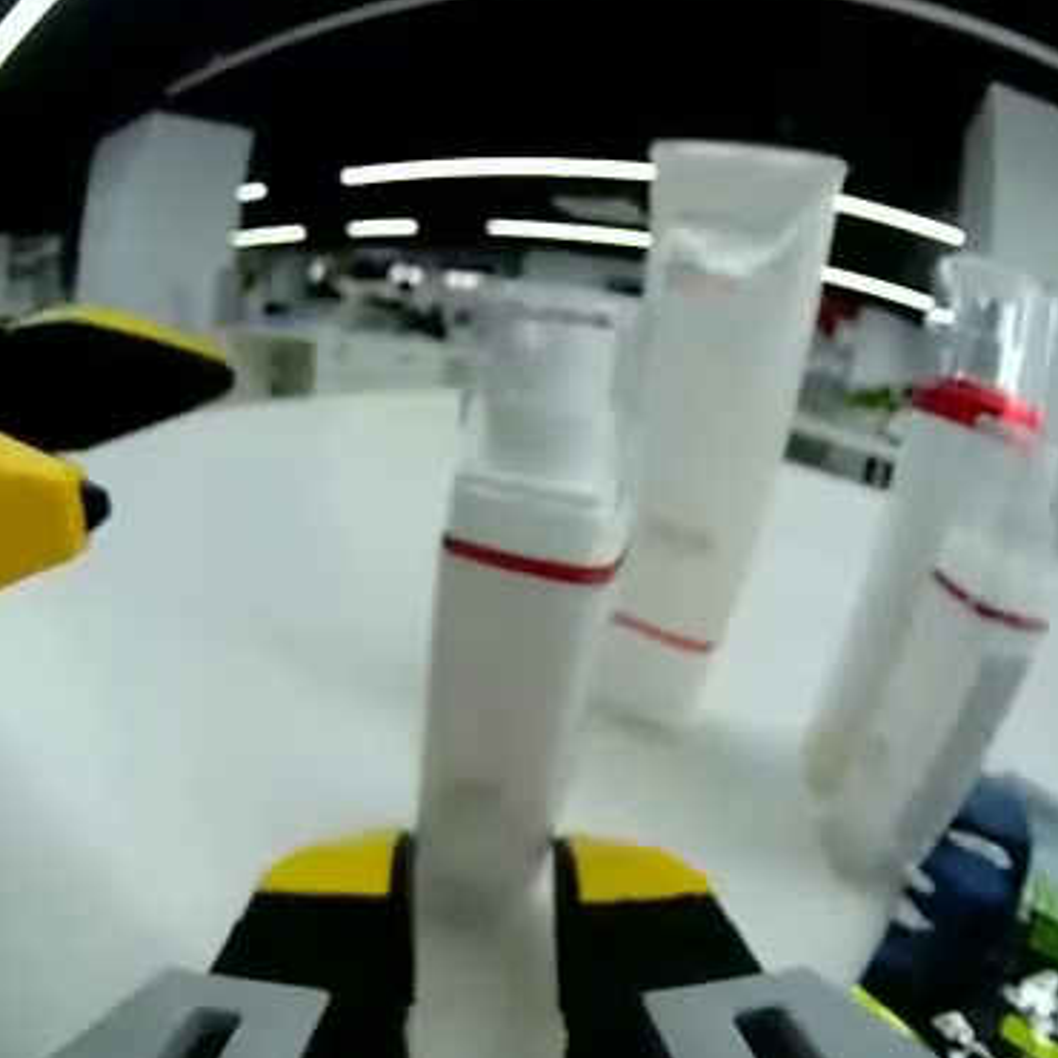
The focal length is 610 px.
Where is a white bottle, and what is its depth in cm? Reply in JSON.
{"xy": [536, 536], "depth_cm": 8.6}
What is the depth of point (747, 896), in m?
0.130
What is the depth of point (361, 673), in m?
0.206
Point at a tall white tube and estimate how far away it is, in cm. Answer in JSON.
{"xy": [744, 215], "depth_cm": 14.0}
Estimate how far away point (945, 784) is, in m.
0.112
